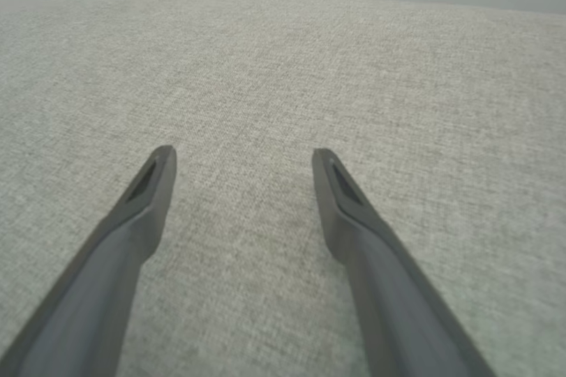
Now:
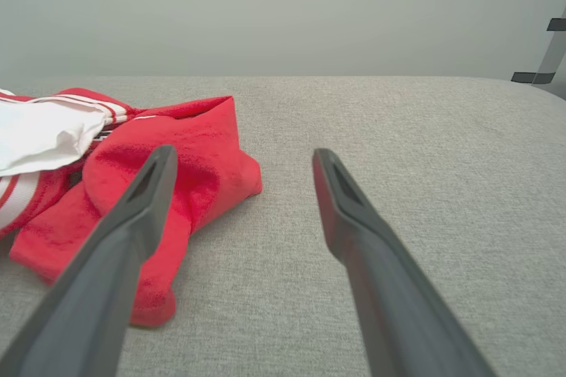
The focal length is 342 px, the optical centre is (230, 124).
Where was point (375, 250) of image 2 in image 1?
on the gripper
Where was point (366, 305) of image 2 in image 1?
on the gripper
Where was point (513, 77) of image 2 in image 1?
out of view
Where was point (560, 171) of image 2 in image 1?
out of view
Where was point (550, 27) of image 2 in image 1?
out of view
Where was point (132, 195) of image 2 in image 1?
on the gripper
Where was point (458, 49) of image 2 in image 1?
out of view
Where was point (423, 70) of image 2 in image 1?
out of view
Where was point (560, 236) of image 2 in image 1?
out of view
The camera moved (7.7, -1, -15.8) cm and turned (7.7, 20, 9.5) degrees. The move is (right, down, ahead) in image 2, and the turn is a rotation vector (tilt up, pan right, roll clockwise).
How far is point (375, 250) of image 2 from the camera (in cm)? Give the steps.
In image 1: it moves with the camera, so can't triangulate
Depth ~ 7.1 cm
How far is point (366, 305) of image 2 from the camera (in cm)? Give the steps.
In image 1: it moves with the camera, so can't triangulate
Depth ~ 6.8 cm
